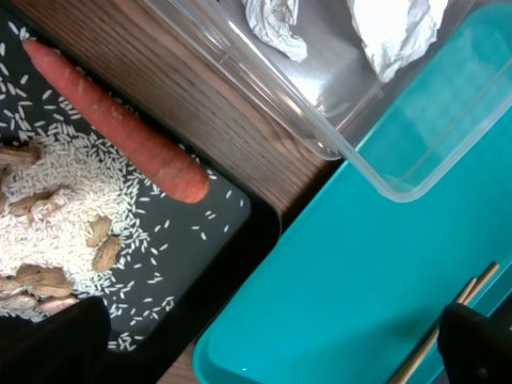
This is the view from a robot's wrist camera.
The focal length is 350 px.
The gap from the gripper tips to the carrot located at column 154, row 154 is around 14.8 centimeters.
Along the tool axis, the teal tray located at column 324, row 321 sits beyond the tool tip by 18.0 centimeters.
The planar move that aligns the end effector with the teal tray is 4.9 centimeters right and 19.2 centimeters down.
